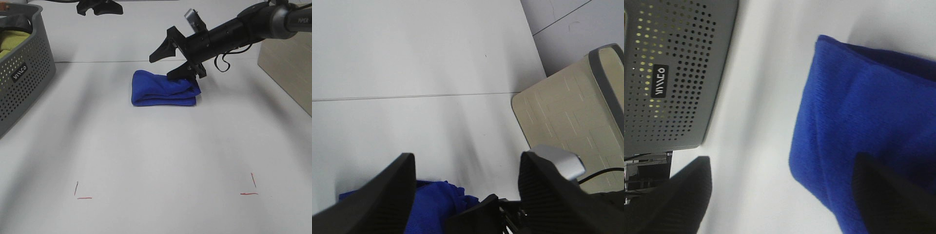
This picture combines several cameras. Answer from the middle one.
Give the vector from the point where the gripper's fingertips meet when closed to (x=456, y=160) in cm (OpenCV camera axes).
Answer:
(-1.9, 6.0, 28.7)

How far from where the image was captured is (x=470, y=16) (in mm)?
572

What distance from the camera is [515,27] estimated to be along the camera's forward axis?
0.700m

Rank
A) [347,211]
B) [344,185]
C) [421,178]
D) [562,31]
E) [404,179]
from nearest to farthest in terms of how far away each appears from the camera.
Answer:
[347,211] < [404,179] < [344,185] < [421,178] < [562,31]

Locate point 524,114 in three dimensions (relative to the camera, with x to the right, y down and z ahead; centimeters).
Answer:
(12.9, 1.8, 53.9)

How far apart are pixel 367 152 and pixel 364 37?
0.174m

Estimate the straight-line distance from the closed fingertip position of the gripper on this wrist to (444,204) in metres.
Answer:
0.222

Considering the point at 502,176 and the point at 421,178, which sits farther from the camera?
the point at 502,176

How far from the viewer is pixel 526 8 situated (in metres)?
0.776

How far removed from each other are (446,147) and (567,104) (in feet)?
0.811

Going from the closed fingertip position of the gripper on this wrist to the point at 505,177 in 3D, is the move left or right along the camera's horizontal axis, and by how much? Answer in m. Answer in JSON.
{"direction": "right", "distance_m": 0.076}

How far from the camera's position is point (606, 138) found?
0.434 metres

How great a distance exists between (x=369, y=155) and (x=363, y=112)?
6.0 centimetres

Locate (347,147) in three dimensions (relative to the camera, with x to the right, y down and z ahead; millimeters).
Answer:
(-150, 51, 305)

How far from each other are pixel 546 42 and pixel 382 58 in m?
0.542

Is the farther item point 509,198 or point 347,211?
point 509,198

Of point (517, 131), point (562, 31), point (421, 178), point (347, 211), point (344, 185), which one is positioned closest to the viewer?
point (347, 211)

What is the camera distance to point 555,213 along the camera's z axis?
8.1cm

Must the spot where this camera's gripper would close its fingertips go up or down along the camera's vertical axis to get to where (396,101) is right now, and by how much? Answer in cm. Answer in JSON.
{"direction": "up", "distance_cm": 4.0}

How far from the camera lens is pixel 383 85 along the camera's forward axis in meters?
0.362

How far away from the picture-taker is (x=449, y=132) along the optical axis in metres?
0.417

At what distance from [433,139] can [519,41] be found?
433 mm

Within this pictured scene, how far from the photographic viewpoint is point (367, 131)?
32.6cm

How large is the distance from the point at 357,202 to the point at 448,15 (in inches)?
19.52

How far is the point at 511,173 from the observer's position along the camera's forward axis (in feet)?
1.604

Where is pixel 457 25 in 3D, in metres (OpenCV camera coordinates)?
(-0.022, -0.175, 0.524)
